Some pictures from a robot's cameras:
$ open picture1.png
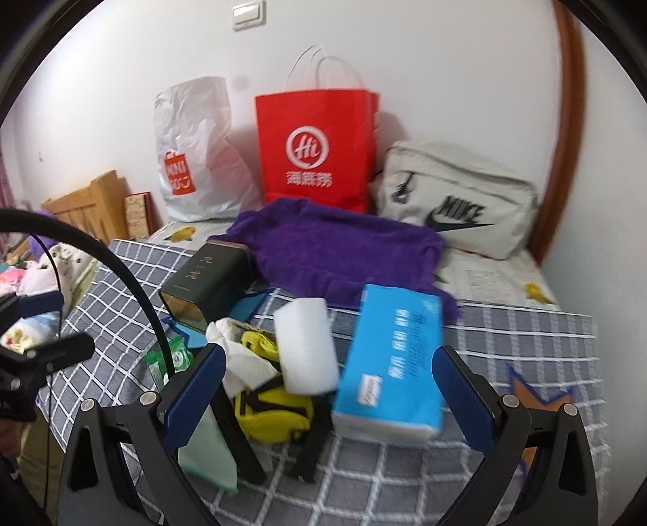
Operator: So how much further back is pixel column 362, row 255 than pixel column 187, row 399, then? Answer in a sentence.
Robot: The range offset of pixel column 362, row 255 beyond pixel column 187, row 399 is 34.3 cm.
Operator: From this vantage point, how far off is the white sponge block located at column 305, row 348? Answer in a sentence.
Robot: From the lens, the white sponge block located at column 305, row 348 is about 20.1 cm away.
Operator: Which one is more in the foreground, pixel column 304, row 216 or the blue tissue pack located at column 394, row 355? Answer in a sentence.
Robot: The nearer to the camera, of pixel column 304, row 216 and the blue tissue pack located at column 394, row 355, is the blue tissue pack located at column 394, row 355.
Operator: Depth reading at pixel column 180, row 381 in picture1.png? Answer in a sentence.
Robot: Pixel column 180, row 381 in picture1.png sits 7.1 cm from the camera.
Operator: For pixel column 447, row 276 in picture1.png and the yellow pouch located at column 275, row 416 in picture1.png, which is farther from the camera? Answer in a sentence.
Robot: Between the yellow pouch located at column 275, row 416 in picture1.png and pixel column 447, row 276 in picture1.png, the one that lies farther from the camera is pixel column 447, row 276 in picture1.png.
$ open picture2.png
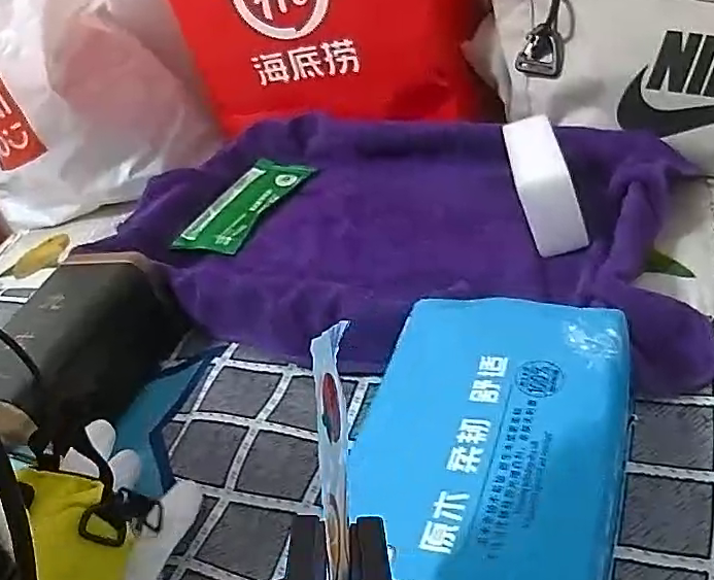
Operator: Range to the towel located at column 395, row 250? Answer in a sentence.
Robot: The towel located at column 395, row 250 sits 38.9 cm from the camera.
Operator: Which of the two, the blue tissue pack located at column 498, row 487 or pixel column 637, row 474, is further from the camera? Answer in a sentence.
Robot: Of the blue tissue pack located at column 498, row 487 and pixel column 637, row 474, the one farther from the camera is pixel column 637, row 474.
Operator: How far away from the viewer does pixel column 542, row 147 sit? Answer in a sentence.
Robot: The range from the camera to pixel column 542, row 147 is 34.5 cm.
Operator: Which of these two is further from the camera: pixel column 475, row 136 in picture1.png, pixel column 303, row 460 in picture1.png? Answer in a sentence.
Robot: Of pixel column 475, row 136 in picture1.png and pixel column 303, row 460 in picture1.png, the more remote from the camera is pixel column 475, row 136 in picture1.png.
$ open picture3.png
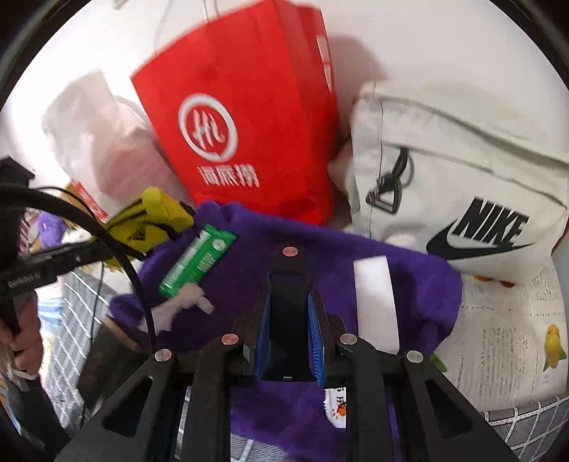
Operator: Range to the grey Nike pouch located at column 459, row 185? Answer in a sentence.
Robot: Relative to the camera, the grey Nike pouch located at column 459, row 185 sits at a depth of 14.7 cm.
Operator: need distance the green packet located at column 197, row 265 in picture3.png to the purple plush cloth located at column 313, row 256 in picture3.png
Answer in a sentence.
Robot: In the real scene, the green packet located at column 197, row 265 in picture3.png and the purple plush cloth located at column 313, row 256 in picture3.png are separated by 15.4 cm, point to point.
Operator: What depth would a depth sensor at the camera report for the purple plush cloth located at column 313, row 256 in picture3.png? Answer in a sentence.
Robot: The distance between the lens and the purple plush cloth located at column 313, row 256 in picture3.png is 25.2 cm.
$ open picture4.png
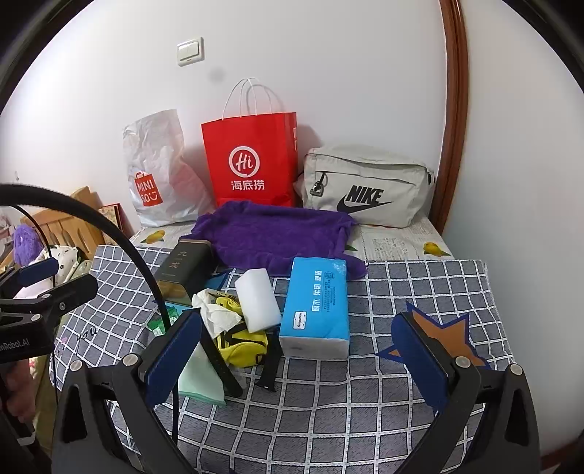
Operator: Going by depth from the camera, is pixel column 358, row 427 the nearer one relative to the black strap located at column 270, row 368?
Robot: Yes
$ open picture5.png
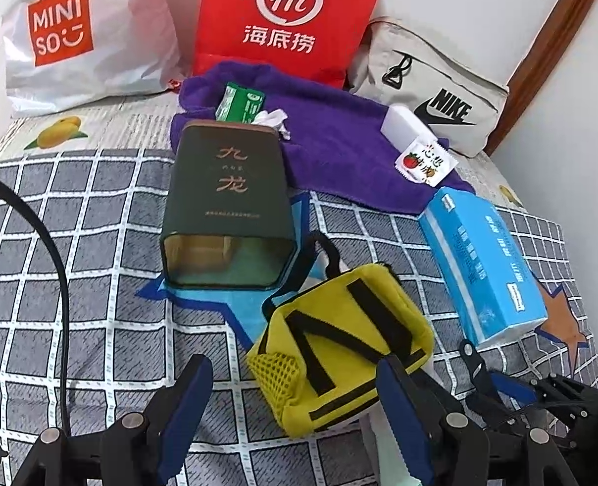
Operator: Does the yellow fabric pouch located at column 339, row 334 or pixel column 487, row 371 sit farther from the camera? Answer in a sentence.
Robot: Measured from the camera, the farther of the yellow fabric pouch located at column 339, row 334 and pixel column 487, row 371 is pixel column 487, row 371.
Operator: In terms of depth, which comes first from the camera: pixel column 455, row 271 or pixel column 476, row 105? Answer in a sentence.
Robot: From the camera's viewpoint, the closer of pixel column 455, row 271 and pixel column 476, row 105 is pixel column 455, row 271.
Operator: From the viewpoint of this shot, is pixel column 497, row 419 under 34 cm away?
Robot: Yes
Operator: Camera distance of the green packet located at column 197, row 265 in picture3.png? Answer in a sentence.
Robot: The distance from the camera to the green packet located at column 197, row 265 in picture3.png is 27.7 cm.
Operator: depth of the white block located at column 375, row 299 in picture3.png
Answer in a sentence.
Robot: The photo places the white block located at column 375, row 299 in picture3.png at a depth of 15.4 cm.
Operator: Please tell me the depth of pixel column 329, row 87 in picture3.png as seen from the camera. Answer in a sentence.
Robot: Measured from the camera, pixel column 329, row 87 in picture3.png is 19.7 cm away.
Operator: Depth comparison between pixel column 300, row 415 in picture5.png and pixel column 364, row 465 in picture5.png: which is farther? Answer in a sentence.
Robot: Comparing pixel column 300, row 415 in picture5.png with pixel column 364, row 465 in picture5.png, the object at greater depth is pixel column 364, row 465 in picture5.png.
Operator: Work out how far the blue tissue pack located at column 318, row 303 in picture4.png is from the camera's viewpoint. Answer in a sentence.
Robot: The depth of the blue tissue pack located at column 318, row 303 in picture4.png is 29.5 cm.
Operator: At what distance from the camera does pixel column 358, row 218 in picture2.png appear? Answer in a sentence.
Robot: From the lens, pixel column 358, row 218 in picture2.png is about 43.3 cm away.
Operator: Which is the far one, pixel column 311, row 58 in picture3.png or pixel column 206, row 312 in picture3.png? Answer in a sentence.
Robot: Of pixel column 311, row 58 in picture3.png and pixel column 206, row 312 in picture3.png, the one farther from the camera is pixel column 206, row 312 in picture3.png.
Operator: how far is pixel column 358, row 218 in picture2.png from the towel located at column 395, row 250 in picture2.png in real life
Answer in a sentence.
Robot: Going straight from the towel located at column 395, row 250 in picture2.png to pixel column 358, row 218 in picture2.png covers 5.5 cm.
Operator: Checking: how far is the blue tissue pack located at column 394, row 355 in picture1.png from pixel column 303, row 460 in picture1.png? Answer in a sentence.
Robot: The direct distance between the blue tissue pack located at column 394, row 355 in picture1.png and pixel column 303, row 460 in picture1.png works out to 12.2 cm.
